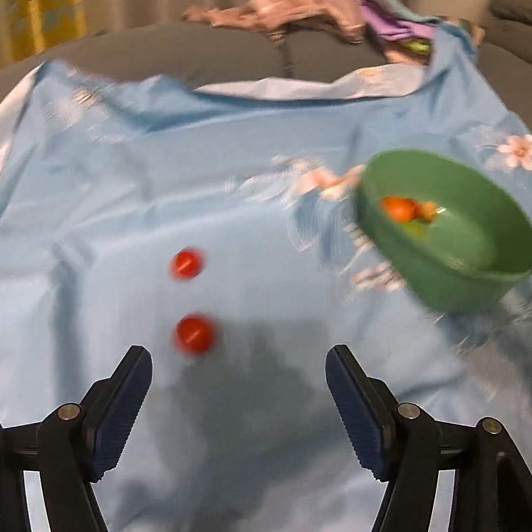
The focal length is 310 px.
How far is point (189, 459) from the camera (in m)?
0.171
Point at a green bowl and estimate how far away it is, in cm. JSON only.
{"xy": [484, 218], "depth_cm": 28.9}
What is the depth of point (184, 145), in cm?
45.2
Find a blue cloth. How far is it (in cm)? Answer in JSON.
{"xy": [35, 283], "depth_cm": 23.1}
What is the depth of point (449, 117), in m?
0.541
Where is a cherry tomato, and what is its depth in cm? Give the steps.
Position in the image: (194, 336)
Endpoints: (175, 334), (215, 334)
Size in the image = 215 - 175 = 40 px
Real size ≈ 2.9 cm
Distance from the camera = focal length × real size / size in the image = 310 × 2.9 / 40 = 22.5 cm
